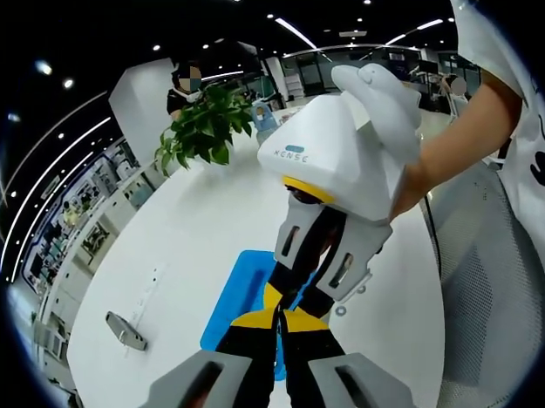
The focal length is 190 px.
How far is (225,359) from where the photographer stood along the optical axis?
4.5 centimetres

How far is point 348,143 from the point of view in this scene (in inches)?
2.67

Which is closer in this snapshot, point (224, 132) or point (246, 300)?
point (246, 300)

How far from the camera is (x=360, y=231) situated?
0.113 meters

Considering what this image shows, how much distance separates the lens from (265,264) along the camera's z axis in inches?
11.39

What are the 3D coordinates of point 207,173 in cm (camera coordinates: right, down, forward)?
(-28.9, -13.7, 78.2)

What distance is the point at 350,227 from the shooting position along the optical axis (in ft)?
0.386

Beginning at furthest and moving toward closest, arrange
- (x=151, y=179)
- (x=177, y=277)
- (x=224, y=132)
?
(x=151, y=179), (x=224, y=132), (x=177, y=277)

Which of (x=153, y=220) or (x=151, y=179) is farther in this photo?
(x=151, y=179)

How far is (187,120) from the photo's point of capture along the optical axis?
0.521m

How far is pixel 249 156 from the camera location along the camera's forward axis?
30.11 inches

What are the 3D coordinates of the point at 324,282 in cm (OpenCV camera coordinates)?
(3.9, 5.8, 12.4)

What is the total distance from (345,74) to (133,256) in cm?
72.7

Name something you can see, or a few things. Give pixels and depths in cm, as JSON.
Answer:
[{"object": "leafy plant", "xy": [205, 124], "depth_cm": 50.1}]

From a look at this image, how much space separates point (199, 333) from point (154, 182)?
12.172 feet

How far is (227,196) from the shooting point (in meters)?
0.561

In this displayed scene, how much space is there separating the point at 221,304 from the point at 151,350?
0.772ft

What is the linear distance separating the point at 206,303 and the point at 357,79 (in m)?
0.368
